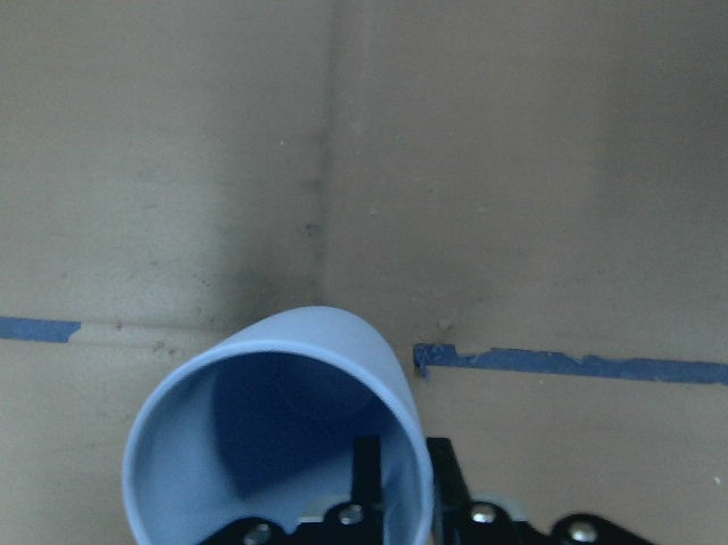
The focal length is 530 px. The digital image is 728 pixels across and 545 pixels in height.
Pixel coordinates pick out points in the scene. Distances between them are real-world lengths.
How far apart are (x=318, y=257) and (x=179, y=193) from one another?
6.5 cm

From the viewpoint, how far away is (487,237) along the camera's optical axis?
0.225m

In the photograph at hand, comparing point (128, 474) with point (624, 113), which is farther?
point (624, 113)

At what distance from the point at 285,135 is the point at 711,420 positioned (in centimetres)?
22.7

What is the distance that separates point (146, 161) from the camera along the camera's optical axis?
224 millimetres

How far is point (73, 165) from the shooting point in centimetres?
22.4

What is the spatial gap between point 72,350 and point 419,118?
184mm

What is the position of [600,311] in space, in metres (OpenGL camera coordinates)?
(0.103, -0.017, -0.229)

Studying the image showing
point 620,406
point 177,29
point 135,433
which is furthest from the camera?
point 620,406

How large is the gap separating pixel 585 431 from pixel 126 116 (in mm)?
243

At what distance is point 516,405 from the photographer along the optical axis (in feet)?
0.776

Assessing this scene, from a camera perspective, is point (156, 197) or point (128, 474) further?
point (156, 197)

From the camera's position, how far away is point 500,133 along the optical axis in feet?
0.717

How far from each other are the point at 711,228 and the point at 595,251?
5.0cm

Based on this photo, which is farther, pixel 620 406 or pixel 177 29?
pixel 620 406

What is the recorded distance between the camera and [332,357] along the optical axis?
13.0 cm

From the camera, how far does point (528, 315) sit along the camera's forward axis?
0.230m

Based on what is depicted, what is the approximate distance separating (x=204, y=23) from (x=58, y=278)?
12.6 cm

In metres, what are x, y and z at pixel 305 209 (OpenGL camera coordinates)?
(-0.025, 0.027, -0.225)

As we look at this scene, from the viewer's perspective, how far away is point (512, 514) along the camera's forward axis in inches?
4.50

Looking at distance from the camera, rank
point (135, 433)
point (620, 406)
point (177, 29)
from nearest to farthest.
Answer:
point (135, 433), point (177, 29), point (620, 406)

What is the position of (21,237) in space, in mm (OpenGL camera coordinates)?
(-149, 15, -230)

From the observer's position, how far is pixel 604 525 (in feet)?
0.349
